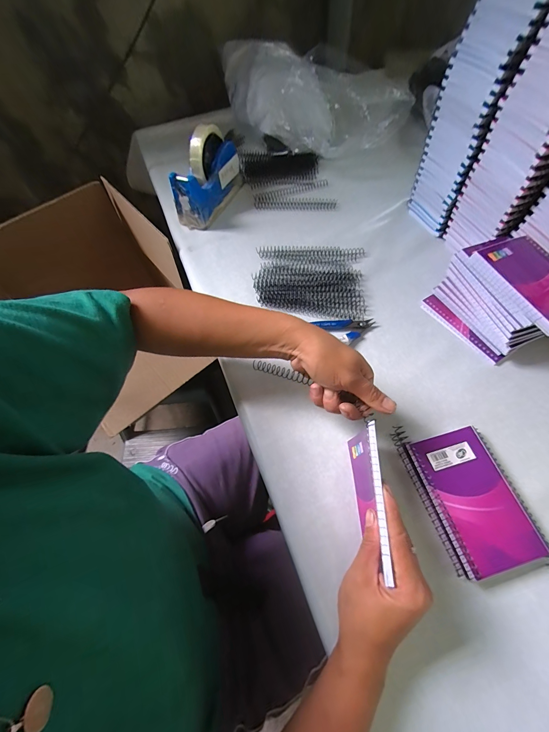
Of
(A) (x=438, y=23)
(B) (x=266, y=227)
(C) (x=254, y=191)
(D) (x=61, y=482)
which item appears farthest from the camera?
(A) (x=438, y=23)

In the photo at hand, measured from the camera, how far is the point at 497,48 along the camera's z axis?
1.083 ft

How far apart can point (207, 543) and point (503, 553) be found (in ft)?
1.060

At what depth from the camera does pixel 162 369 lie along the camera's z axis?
1.898 ft

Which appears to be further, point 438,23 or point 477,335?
point 438,23

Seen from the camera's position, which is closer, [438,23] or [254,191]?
[254,191]

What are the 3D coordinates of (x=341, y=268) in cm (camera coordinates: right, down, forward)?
(11.1, -16.1, 48.2)

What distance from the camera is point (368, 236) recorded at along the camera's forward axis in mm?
519

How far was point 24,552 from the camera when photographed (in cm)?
16.6

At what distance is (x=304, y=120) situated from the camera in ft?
1.910

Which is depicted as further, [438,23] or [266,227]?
[438,23]

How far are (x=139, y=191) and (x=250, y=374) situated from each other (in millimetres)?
875

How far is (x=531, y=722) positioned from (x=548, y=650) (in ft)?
0.182

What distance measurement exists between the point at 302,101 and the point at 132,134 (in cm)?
48.1

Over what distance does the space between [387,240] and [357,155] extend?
8.11 inches

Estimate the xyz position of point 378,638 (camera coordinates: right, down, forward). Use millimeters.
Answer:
(79, 208, 223)

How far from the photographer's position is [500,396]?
0.374 meters

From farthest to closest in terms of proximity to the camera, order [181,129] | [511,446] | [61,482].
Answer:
[181,129] → [511,446] → [61,482]

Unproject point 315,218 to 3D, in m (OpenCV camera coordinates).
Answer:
(0.077, -0.280, 0.553)

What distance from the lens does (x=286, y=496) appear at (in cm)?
32.7

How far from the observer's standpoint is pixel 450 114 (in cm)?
41.4

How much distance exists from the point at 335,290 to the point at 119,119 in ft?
2.480

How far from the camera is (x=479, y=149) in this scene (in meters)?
0.399
